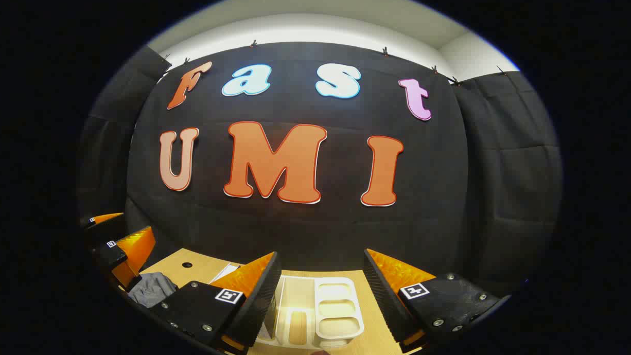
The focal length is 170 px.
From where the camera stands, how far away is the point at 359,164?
572 mm

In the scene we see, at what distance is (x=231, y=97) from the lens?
549mm

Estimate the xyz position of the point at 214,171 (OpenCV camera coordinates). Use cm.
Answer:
(-38.5, -3.2, 54.9)

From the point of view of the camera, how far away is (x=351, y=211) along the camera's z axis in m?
0.580

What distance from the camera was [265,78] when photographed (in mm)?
559

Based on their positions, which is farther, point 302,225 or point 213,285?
point 302,225

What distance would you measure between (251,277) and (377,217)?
22.90 inches

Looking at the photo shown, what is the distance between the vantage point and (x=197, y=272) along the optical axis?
0.439 m

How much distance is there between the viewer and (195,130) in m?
0.536

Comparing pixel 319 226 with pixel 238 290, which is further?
pixel 319 226

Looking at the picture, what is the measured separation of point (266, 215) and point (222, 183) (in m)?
0.217

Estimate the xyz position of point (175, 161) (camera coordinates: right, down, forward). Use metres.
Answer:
(-0.627, -0.091, 0.542)

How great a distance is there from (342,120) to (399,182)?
345mm

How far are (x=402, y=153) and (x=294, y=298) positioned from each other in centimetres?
68.3

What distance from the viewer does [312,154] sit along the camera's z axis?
1.831 ft

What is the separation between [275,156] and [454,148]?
33.79 inches

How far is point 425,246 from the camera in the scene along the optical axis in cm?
60.9

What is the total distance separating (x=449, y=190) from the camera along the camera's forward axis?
608mm

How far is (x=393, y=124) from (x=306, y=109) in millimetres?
351

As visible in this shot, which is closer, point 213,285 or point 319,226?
point 213,285

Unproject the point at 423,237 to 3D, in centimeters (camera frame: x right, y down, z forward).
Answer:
(51.0, 31.3, 60.6)
